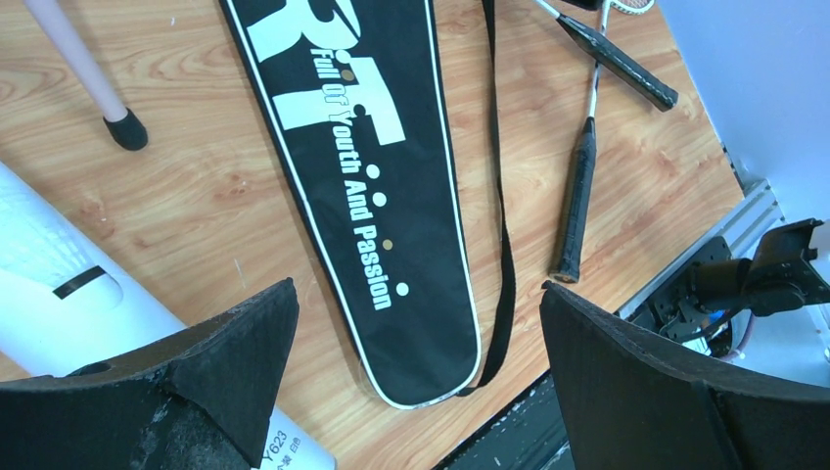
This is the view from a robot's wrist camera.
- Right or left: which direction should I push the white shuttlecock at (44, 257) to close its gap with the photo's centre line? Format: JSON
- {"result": "right"}
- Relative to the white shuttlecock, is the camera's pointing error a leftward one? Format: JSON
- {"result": "no"}
